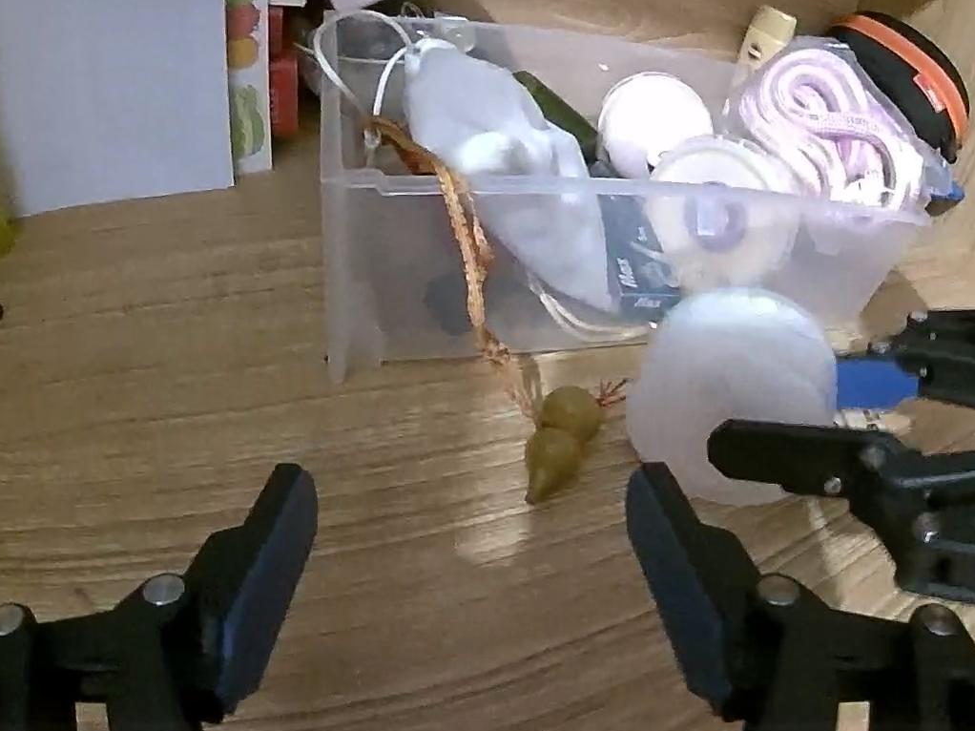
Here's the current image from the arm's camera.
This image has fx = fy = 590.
To reach the round translucent white container seen at (x=732, y=394), the small olive gourd charm would have to move horizontally in the image, toward the right.
To place the white pouch at the round translucent white container seen at (x=732, y=394), the robot would have to move it horizontally to the right in the image.
Moving the round translucent white container seen at (x=732, y=394) over to the white file holder seen at (x=93, y=22) requires a horizontal shift in the frame to the left.
the on-screen vertical direction for getting the small olive gourd charm to the white pouch is up
For the white file holder seen at (x=93, y=22) versus the small olive gourd charm in the camera frame, the vertical direction is up.
